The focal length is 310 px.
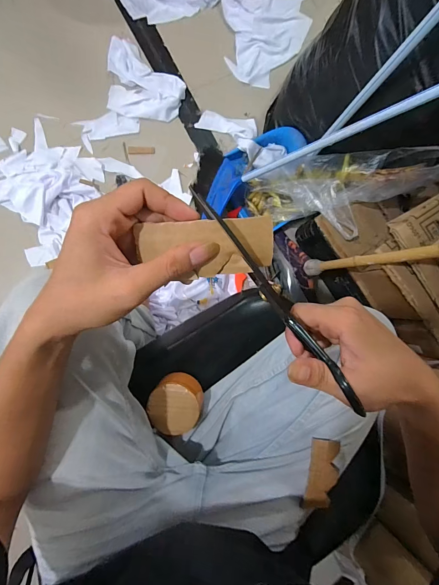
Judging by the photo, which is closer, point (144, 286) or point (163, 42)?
point (144, 286)

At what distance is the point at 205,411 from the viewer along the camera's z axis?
516 millimetres

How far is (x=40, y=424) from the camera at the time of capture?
29.3 cm

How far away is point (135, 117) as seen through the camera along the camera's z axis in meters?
0.92

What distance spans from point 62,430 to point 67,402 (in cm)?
3.0

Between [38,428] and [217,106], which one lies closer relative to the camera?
[38,428]

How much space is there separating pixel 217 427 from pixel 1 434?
0.31m

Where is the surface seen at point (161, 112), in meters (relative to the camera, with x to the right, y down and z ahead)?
(-0.179, -0.559, 0.923)

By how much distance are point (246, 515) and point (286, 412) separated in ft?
0.45

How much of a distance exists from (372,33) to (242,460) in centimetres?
85.8

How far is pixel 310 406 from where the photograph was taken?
42.5cm

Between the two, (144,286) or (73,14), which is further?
(73,14)

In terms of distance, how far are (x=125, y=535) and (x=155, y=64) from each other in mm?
1150

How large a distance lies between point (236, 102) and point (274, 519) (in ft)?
3.56

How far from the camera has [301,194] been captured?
835mm

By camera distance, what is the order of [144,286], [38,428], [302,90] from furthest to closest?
[302,90], [38,428], [144,286]

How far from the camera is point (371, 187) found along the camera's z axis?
0.78m

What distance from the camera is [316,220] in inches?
32.97

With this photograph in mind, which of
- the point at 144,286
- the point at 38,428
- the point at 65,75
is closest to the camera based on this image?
the point at 144,286

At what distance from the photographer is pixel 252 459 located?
0.44 metres

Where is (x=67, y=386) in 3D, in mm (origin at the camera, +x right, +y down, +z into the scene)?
(-162, 99, 328)

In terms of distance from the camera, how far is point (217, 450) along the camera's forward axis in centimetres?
47.9

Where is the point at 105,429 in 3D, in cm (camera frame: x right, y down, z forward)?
(-13.2, 15.7, 36.1)
